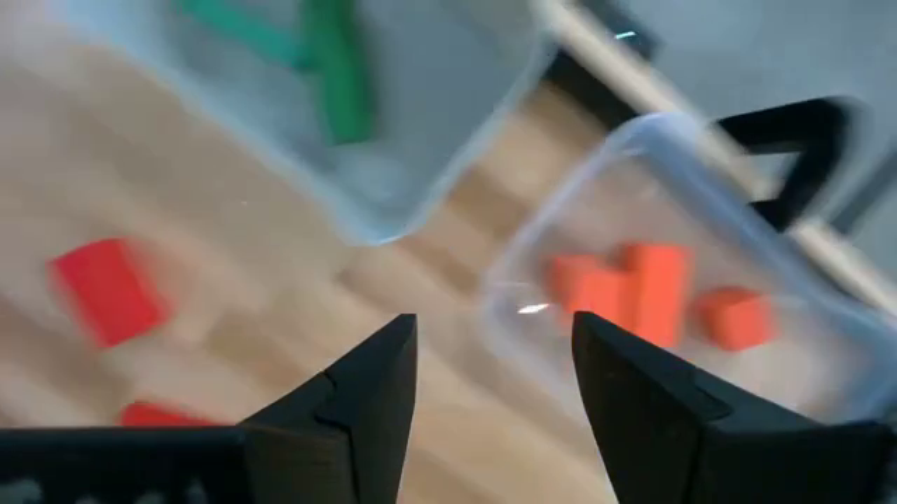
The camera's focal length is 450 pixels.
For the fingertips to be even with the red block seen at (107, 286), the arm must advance 14.4 centimetres.
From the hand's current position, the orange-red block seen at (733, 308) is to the right.
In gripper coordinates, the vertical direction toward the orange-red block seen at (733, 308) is down.
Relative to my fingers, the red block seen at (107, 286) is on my left.
